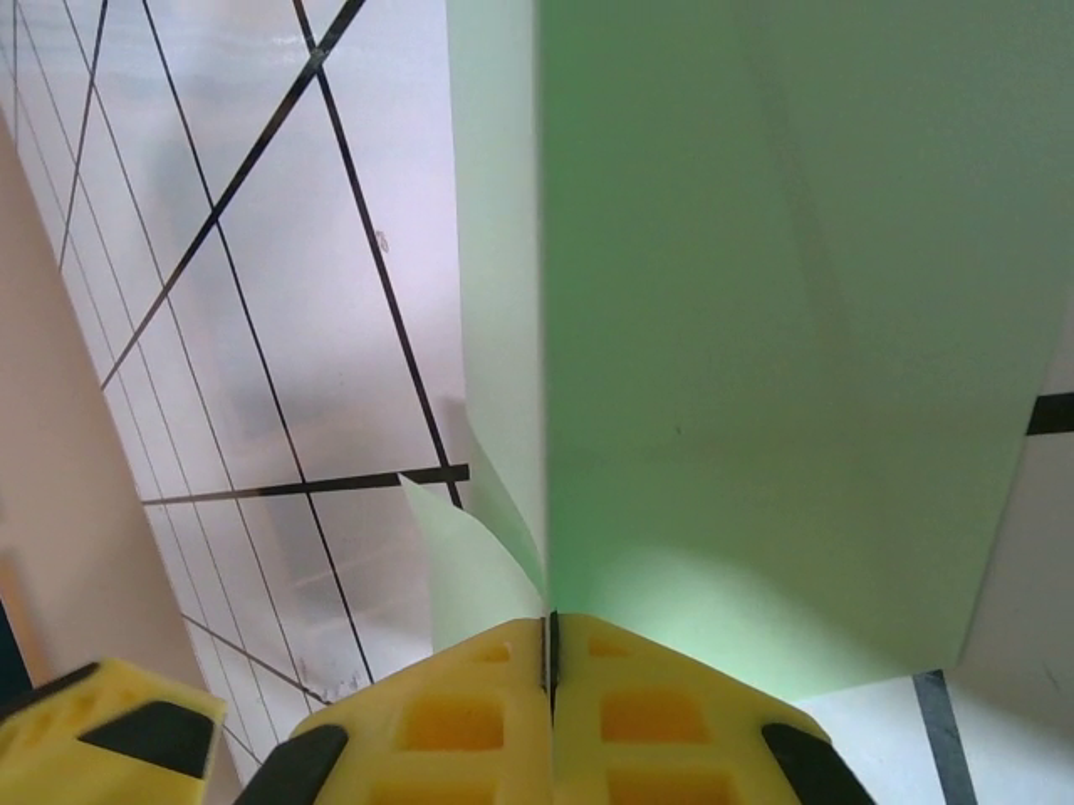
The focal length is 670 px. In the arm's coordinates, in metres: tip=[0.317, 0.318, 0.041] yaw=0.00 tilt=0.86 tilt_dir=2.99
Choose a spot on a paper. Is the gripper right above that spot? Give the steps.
Paper: at (755, 336)
Where the gripper would land: (665, 583)
Gap right in the image ≈ 0.011 m
Gap up in the image ≈ 0.043 m
Image right, in the arm's axes = (cos(yaw), sin(yaw)) = (cos(0.00), sin(0.00)) = (1.000, 0.000)
Image up, in the arm's axes = (-sin(yaw), cos(yaw)) = (0.000, 1.000)
Move = gap right * image right + gap up * image up = 0.011 * (1.000, 0.000) + 0.043 * (0.000, 1.000) = (0.011, 0.043) m
Target = tip + move = (0.317, 0.318) + (0.011, 0.043) = (0.328, 0.361) m
Distance to move = sqrt(0.011^2 + 0.043^2) = 0.044 m
Lined up (within 0.02 m)? 0.044 >= 0.02, so no
